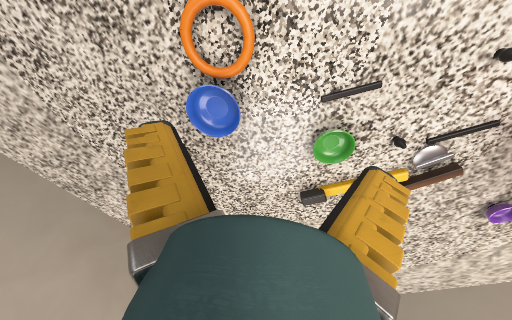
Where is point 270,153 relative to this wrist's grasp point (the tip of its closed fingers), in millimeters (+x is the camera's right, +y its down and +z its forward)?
(23, -15, 264)

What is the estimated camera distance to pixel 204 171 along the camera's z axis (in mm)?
428

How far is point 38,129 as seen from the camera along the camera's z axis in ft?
1.289

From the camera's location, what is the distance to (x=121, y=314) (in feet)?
4.445

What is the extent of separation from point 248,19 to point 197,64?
94 millimetres

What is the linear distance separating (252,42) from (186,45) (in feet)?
0.308

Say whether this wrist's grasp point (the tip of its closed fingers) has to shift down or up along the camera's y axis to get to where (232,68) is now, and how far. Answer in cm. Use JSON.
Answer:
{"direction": "up", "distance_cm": 13.9}

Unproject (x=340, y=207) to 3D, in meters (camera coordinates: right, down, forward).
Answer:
(0.037, 0.021, 0.080)

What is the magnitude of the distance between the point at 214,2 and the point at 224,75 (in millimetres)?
85

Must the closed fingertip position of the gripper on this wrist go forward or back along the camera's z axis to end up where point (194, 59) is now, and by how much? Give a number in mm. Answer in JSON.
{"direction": "forward", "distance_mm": 154}

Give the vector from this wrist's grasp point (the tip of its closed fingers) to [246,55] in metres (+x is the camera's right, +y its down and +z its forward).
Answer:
(-0.020, -0.151, 0.145)

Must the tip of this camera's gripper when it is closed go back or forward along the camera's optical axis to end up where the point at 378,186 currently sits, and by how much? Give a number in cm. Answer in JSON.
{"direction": "back", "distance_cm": 2.5}

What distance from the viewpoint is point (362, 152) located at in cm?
36.3

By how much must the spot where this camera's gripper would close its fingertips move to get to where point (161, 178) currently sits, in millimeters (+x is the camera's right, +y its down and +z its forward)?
(-43, 5, -48)

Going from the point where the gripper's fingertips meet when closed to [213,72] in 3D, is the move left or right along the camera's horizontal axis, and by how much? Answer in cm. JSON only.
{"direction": "left", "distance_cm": 7.1}

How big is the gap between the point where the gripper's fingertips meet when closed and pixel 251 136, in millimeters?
248

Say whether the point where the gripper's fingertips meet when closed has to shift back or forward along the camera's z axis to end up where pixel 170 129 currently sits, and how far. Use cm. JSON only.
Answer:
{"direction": "back", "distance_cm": 1.8}

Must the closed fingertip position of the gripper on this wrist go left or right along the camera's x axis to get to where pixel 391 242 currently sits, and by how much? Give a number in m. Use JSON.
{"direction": "right", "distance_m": 0.043}

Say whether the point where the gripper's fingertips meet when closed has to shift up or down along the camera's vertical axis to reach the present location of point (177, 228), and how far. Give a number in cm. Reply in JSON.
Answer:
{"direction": "down", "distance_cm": 1.7}

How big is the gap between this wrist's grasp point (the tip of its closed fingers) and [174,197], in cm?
6.5
